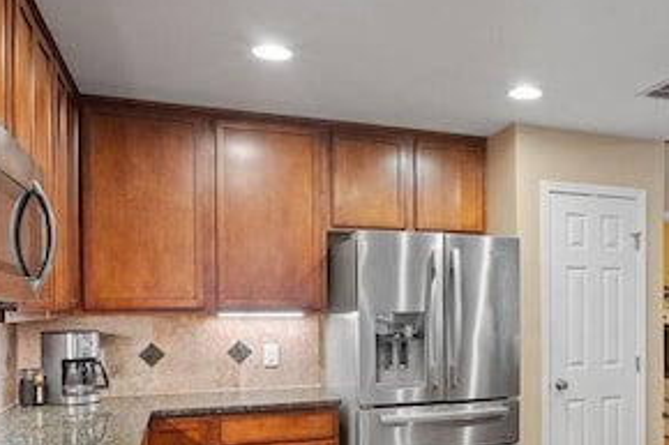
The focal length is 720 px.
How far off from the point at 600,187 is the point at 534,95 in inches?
37.5

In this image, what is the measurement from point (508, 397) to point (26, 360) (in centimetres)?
241

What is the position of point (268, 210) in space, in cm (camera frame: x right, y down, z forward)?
(-32, -5, 399)

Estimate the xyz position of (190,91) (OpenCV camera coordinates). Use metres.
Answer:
(-0.65, -0.61, 3.70)

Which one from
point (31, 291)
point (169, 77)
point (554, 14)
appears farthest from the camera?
point (169, 77)

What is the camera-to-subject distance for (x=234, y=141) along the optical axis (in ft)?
13.2

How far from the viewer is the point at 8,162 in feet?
5.87

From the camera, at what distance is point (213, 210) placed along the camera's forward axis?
395 cm

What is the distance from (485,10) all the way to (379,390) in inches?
76.4

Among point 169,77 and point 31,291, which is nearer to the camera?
point 31,291

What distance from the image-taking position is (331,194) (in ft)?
13.3

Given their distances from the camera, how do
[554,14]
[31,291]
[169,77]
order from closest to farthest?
[31,291], [554,14], [169,77]

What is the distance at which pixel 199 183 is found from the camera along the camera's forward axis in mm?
3949

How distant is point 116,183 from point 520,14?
225 centimetres

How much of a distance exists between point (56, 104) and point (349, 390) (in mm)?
1812

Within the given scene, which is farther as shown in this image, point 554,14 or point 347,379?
point 347,379

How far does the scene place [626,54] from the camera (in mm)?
2746

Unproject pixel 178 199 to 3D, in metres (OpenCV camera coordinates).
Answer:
(-0.75, -0.10, 3.92)

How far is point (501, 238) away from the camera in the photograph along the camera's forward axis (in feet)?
12.3

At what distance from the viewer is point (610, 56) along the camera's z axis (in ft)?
9.14

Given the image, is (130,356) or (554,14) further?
(130,356)

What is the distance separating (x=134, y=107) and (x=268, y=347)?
143 cm

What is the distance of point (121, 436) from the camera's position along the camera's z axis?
9.14 ft
